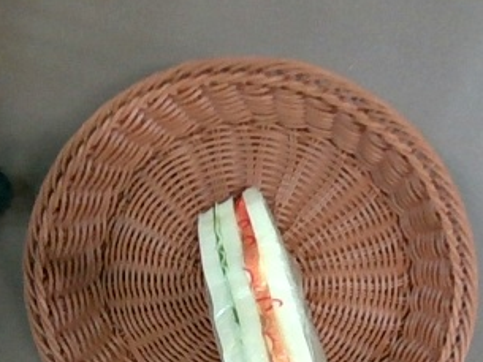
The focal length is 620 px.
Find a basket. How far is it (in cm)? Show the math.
Position in the image: (368, 209)
Edge pixels: (26, 279), (475, 279)
Apparent span = 475 − 26 = 449 px
True span ≈ 29.0 cm
Distance = focal length × true span ÷ apparent span = 620 × 29.0 ÷ 449 = 40.0 cm
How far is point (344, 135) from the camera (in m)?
0.395
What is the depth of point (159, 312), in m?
0.442
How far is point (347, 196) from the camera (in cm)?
41.5
